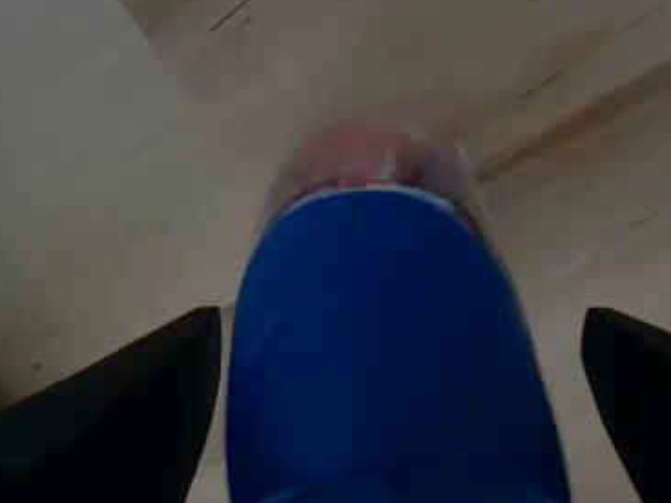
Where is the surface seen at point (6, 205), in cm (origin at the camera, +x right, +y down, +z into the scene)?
(-8.6, -1.2, 15.6)

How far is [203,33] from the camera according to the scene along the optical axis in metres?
0.131

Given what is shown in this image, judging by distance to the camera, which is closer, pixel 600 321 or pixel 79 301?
pixel 600 321

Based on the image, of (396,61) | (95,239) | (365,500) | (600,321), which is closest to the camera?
(365,500)

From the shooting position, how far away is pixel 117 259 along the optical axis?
0.161 meters

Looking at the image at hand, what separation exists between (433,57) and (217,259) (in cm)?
7.5

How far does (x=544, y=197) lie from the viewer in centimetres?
14.2

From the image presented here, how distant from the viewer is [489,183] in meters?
0.141

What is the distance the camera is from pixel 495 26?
0.124m

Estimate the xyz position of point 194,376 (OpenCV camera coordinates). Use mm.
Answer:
(-22, 19, 92)

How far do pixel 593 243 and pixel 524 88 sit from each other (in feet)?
0.145

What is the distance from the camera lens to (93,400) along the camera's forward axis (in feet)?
0.228

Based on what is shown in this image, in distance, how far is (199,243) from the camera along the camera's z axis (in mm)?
156

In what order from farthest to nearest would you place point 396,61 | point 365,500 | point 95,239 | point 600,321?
point 95,239 → point 396,61 → point 600,321 → point 365,500

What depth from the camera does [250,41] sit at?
13.1cm

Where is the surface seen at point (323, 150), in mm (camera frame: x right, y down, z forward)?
(-3, -24, 141)

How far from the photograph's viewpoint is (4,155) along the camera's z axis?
0.149 meters

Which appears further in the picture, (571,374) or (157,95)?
(571,374)

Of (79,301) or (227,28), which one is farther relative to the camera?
(79,301)

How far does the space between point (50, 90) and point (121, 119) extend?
0.018 m

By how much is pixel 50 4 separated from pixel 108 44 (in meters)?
0.015

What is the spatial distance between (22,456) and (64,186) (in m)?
0.108

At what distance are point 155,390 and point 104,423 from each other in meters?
0.013
